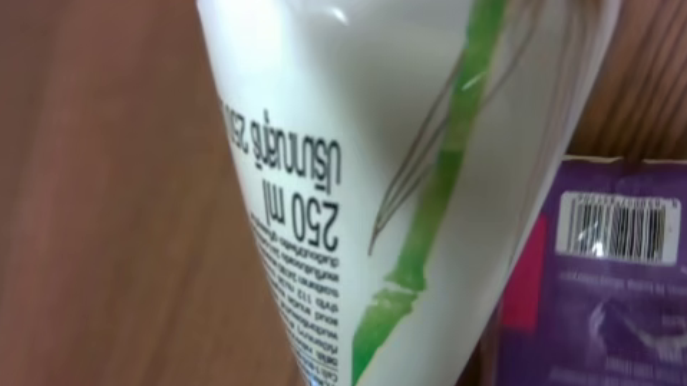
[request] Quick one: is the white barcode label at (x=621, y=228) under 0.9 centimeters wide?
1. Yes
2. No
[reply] 2. No
